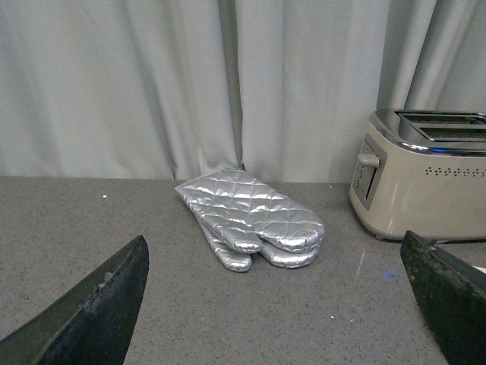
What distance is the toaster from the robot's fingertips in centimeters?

Approximately 42.8 centimetres.

